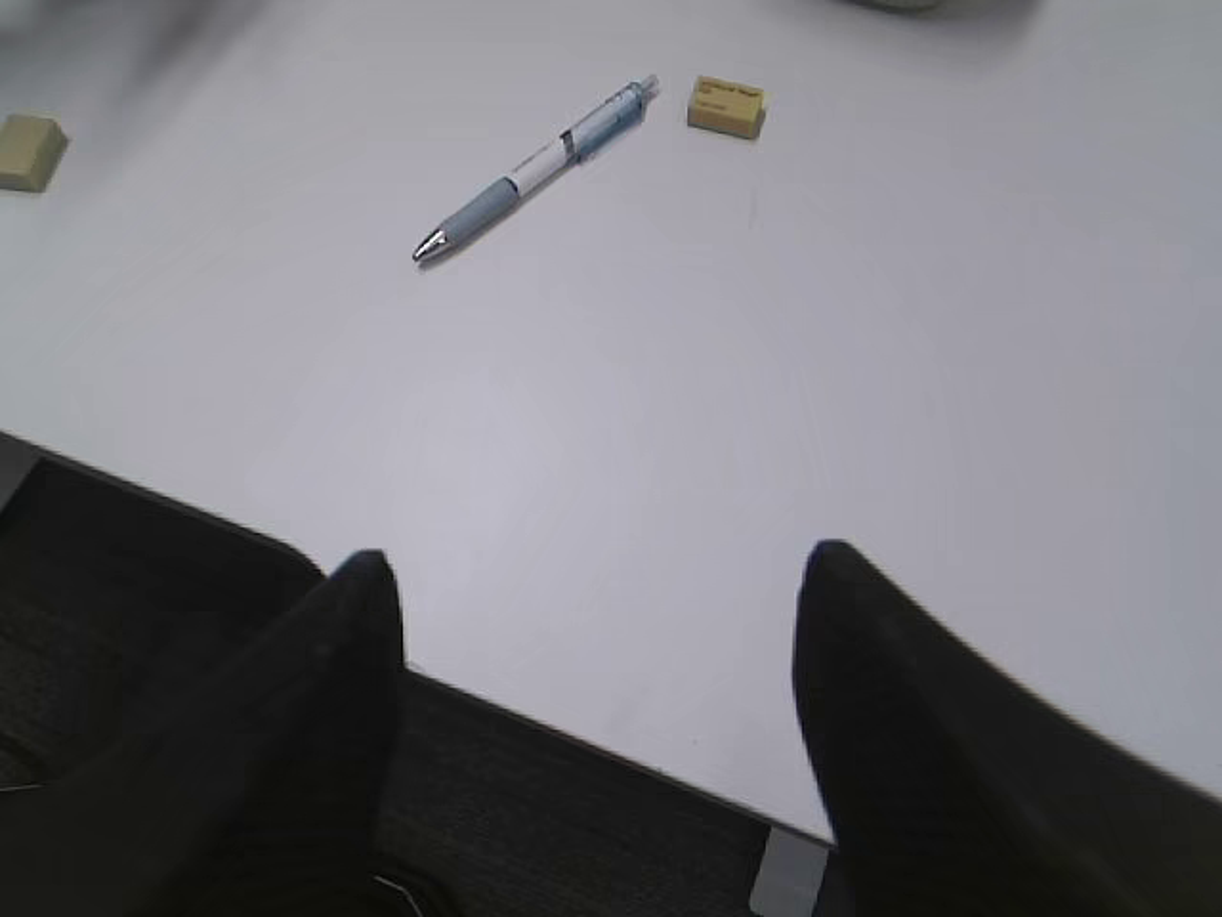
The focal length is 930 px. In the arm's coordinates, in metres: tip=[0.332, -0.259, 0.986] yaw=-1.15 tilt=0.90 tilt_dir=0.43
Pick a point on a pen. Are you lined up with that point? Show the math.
Pen: at (621, 109)
Where the gripper would land, going straight down: (604, 874)
Gap right in the picture ≈ 0.012 m
Gap up in the picture ≈ 0.289 m
Picture right, in the arm's axes = (cos(yaw), sin(yaw)) = (cos(-1.15), sin(-1.15)) = (0.408, -0.913)
Picture up, in the arm's axes = (-sin(yaw), cos(yaw)) = (0.913, 0.408)
Move = gap right × picture right + gap up × picture up = 0.012 × (0.408, -0.913) + 0.289 × (0.913, 0.408) = (0.269, 0.107) m
New position = tip + move = (0.332, -0.259) + (0.269, 0.107) = (0.601, -0.152) m
Distance to move = √(0.269² + 0.107²) = 0.289 m
Lined up (within 0.02 m)? 0.289 ≥ 0.02, so no
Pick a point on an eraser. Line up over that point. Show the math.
Eraser: at (31, 142)
Where the gripper would land, going straight down: (604, 874)
Gap right in the picture ≈ -0.240 m
Gap up in the picture ≈ 0.263 m
Picture right, in the arm's axes = (cos(yaw), sin(yaw)) = (cos(-1.15), sin(-1.15)) = (0.408, -0.913)
Picture up, in the arm's axes = (-sin(yaw), cos(yaw)) = (0.913, 0.408)
Move = gap right × picture right + gap up × picture up = -0.240 × (0.408, -0.913) + 0.263 × (0.913, 0.408) = (0.142, 0.326) m
New position = tip + move = (0.332, -0.259) + (0.142, 0.326) = (0.474, 0.067) m
Distance to move = √(0.142² + 0.326²) = 0.356 m
Lined up already (within 0.02 m)? 0.356 ≥ 0.02, so no
